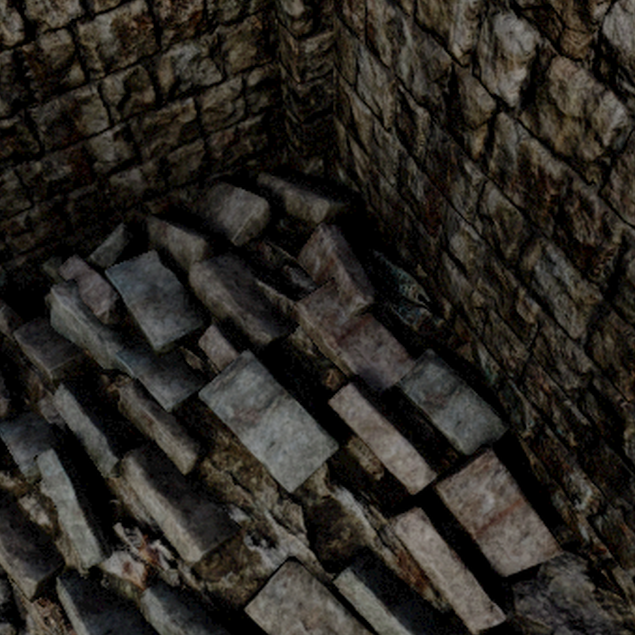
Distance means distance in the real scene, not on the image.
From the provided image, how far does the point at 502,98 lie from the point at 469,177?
58 cm

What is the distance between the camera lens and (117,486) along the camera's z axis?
4.11 meters

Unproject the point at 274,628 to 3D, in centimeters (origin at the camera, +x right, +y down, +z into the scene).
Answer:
(-28, 200, 367)

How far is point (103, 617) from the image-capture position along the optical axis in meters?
3.75

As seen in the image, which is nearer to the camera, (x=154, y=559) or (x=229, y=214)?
(x=154, y=559)

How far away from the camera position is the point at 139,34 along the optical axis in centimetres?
445

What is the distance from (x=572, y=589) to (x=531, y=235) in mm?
2417

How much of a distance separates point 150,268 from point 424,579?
10.2 feet

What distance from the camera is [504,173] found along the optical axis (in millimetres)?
3515

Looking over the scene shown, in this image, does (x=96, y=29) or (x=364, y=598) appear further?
(x=96, y=29)

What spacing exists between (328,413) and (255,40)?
9.77 ft

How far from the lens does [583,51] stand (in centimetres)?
277

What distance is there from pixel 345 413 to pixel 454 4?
7.82ft

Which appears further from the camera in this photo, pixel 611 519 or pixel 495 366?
pixel 495 366

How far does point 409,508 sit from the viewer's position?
4.03 meters

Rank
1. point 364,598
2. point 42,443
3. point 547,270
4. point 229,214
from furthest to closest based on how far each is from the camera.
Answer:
point 229,214 > point 42,443 > point 364,598 > point 547,270

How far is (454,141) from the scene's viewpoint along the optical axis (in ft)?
12.6

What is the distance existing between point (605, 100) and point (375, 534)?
2.78 metres

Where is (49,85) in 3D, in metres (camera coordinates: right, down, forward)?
(-2.01, -1.72, 4.37)

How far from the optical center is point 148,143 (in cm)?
511

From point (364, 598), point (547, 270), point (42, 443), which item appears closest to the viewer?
point (547, 270)

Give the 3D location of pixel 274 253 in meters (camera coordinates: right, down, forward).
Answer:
(-0.39, -0.50, 5.02)

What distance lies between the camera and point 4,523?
4227mm
